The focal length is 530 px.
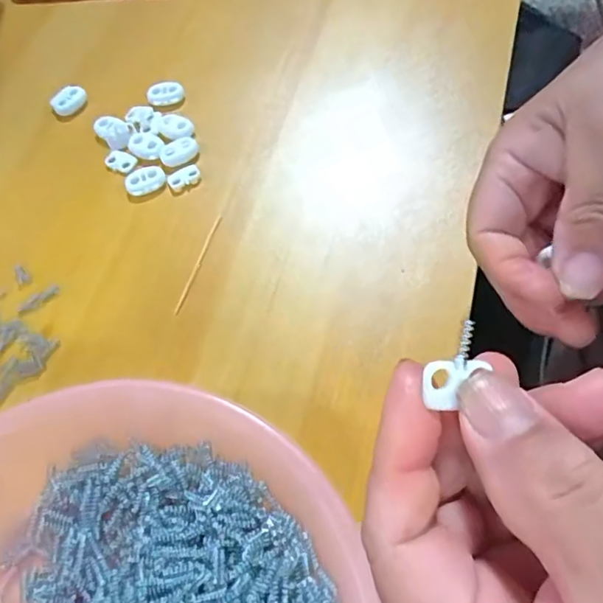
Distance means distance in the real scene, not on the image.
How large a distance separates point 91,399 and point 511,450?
159 mm

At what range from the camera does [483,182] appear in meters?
0.209

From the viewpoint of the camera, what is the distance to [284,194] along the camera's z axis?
0.958ft

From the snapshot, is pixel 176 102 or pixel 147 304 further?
pixel 176 102

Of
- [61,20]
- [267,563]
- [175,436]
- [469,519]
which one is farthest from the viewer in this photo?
[61,20]

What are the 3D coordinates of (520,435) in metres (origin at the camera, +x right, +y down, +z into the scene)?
(0.048, 0.029, 0.117)

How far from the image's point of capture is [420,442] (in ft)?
0.407

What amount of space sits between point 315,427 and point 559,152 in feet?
0.466

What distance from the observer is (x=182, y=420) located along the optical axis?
0.684 ft

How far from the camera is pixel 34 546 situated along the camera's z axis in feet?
0.707

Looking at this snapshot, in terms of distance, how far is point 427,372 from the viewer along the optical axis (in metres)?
0.128

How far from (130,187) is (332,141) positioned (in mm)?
117

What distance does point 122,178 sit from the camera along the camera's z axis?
30.5cm

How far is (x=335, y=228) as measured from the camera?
0.276 meters

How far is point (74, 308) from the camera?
27.0 cm

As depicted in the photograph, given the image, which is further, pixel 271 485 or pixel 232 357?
pixel 232 357

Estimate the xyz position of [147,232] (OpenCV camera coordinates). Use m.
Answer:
(-0.083, -0.037, 0.288)

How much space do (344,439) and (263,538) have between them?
0.168 ft

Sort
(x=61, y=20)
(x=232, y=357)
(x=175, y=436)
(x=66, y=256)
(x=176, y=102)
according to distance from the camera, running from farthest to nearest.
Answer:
1. (x=61, y=20)
2. (x=176, y=102)
3. (x=66, y=256)
4. (x=232, y=357)
5. (x=175, y=436)

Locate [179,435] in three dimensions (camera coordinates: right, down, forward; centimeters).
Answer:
(-4.8, 5.3, 21.0)

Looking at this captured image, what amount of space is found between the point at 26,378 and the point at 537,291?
8.96 inches

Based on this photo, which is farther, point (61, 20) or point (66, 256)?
point (61, 20)

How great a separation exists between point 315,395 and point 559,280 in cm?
10.8
